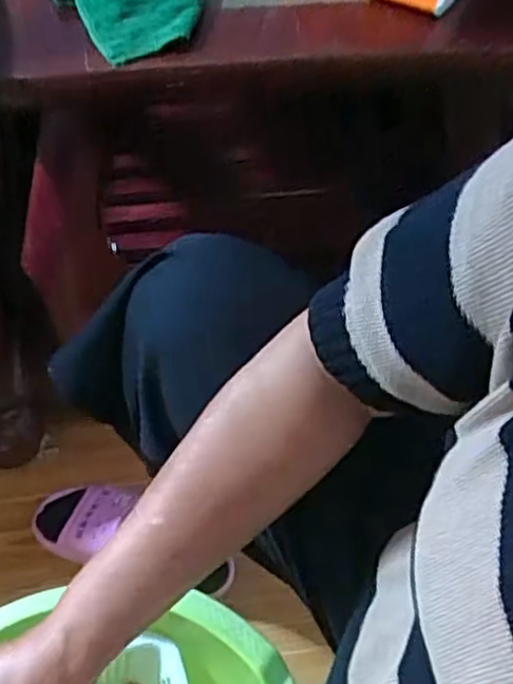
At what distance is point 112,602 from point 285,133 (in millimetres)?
580

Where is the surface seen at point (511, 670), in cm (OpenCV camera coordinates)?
(8.7, 11.3, 24.0)

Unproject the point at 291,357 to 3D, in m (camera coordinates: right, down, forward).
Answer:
(0.018, 0.010, 0.398)

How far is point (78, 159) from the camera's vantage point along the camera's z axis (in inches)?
26.67

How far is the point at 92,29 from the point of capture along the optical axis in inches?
24.29

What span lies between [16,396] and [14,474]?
0.583ft

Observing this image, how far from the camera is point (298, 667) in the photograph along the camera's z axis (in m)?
0.778

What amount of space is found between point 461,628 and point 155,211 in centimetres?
76.0

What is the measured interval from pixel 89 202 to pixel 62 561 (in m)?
0.417

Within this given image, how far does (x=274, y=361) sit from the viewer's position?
0.400 m

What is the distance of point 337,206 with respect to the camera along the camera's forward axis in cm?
93.9

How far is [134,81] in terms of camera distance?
1.950ft

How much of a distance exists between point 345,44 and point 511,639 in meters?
0.525

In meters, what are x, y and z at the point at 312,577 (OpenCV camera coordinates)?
(0.039, 0.168, 0.497)

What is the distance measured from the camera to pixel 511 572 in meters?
0.249

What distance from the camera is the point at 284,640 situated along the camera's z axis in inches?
31.08

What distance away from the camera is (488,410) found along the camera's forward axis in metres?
0.311
